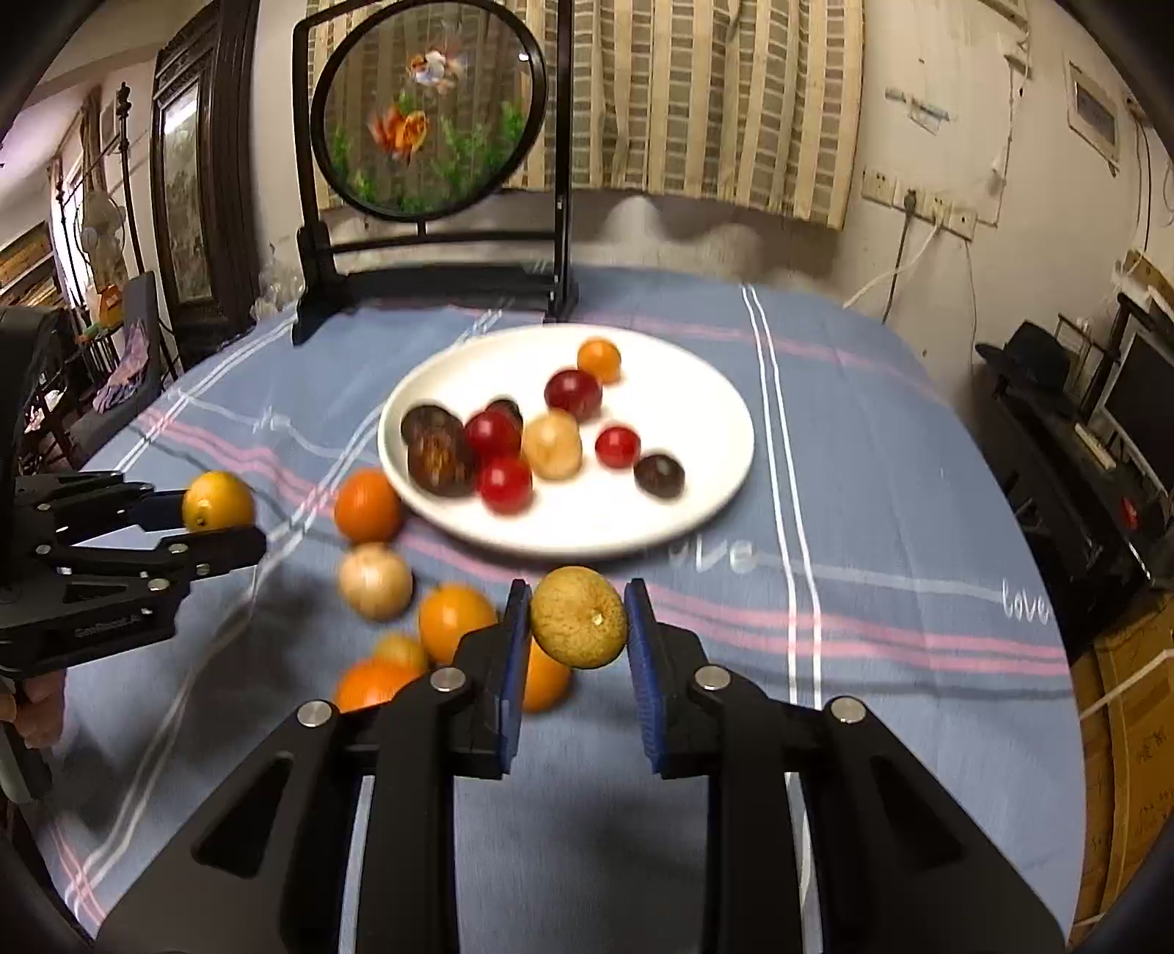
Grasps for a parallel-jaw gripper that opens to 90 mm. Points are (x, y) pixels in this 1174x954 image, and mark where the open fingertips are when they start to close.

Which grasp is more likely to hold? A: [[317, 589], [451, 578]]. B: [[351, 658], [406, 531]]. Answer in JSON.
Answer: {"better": "A", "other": "blocked"}

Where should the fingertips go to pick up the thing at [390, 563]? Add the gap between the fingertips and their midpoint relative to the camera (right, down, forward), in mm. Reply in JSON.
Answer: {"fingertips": [[335, 619], [425, 560]], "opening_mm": 60, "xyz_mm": [-106, 58, 217]}

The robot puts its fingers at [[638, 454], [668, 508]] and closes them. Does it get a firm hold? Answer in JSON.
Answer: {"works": false, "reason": "blocked"}

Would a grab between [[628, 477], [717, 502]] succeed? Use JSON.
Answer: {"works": false, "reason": "blocked"}

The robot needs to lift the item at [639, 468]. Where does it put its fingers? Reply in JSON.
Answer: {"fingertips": [[631, 509], [680, 457]]}

